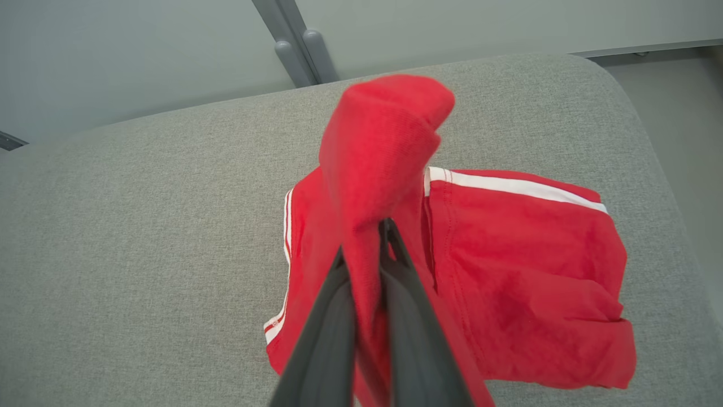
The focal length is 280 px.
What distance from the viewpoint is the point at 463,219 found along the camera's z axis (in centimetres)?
22.7

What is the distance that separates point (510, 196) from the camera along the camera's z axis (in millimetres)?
230

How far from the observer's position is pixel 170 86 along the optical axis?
64.3cm

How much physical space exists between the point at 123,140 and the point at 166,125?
64 millimetres

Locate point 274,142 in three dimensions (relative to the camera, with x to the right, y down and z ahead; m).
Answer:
(-0.099, -0.068, 0.320)

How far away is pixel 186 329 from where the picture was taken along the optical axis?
0.860 ft

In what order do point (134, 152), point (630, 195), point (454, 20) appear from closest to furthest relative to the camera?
point (630, 195) → point (134, 152) → point (454, 20)

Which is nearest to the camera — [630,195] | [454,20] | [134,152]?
[630,195]

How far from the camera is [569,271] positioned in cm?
20.9

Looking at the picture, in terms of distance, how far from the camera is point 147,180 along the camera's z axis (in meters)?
0.328

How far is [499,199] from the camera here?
0.754 feet

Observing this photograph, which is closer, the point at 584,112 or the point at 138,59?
the point at 584,112

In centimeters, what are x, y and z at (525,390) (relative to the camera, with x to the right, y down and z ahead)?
(12.7, 14.5, 20.9)

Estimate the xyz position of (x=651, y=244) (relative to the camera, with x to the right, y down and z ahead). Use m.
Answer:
(0.254, 0.037, 0.233)

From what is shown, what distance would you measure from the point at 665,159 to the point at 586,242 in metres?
0.646

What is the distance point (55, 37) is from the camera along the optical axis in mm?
495

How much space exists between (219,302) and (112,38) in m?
0.594

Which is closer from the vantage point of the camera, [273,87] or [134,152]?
[134,152]

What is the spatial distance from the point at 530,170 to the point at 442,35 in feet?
1.399

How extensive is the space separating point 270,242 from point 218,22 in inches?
18.63

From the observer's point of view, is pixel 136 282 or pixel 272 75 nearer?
pixel 136 282

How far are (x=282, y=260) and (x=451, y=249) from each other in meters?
0.155

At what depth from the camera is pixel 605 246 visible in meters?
0.211
